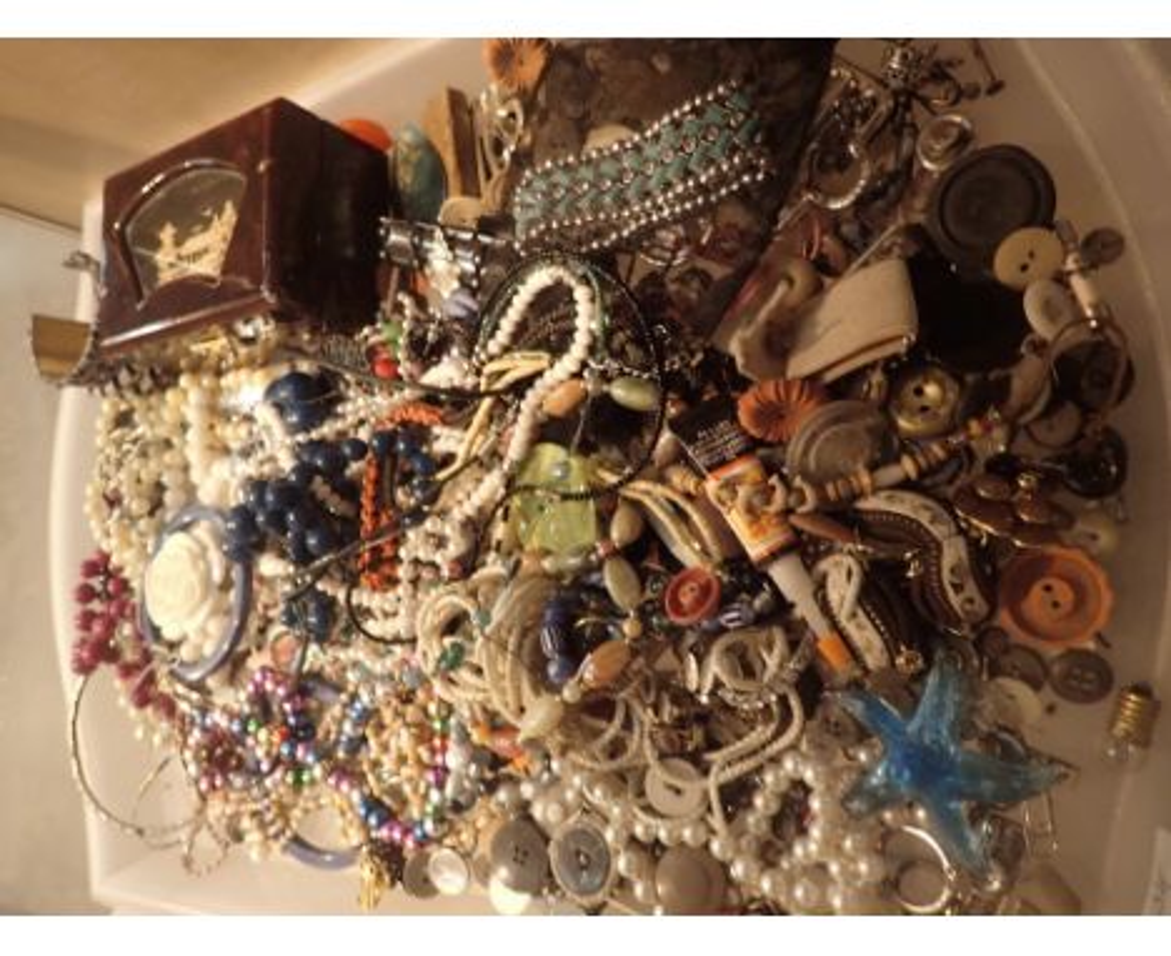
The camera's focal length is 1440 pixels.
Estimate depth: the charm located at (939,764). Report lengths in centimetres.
approx. 38.1 cm

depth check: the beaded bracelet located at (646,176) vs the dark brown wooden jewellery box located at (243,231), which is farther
the dark brown wooden jewellery box

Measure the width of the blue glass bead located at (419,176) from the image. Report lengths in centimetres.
approx. 1.7 cm

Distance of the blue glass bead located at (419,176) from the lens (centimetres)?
approx. 50.8 cm

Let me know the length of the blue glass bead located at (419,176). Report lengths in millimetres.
approx. 35 mm

